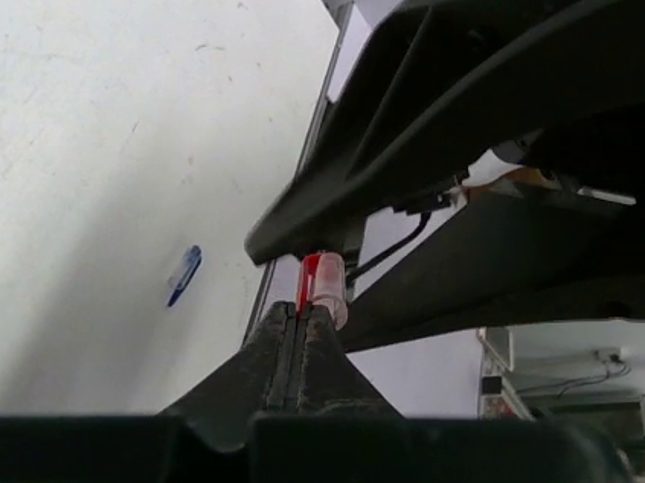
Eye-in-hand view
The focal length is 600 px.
The red pen at pixel x=317, y=284 — depth?
=> The camera is 15.8 cm from the red pen at pixel x=317, y=284.
I want to know how far the worktop at pixel x=29, y=107 is from the camera.
=> Its depth is about 33.7 cm.
Judge whether the spot at x=624, y=271 lies more than 30 cm away from the camera. Yes or no?
=> No.
Say the depth of the spot at x=282, y=32.
=> The camera is 59.2 cm from the spot at x=282, y=32.
Of the spot at x=171, y=108 and the spot at x=474, y=380, which has the smaller depth?
=> That's the spot at x=171, y=108.
Find the depth of the spot at x=450, y=294.
=> About 15.7 cm from the camera.
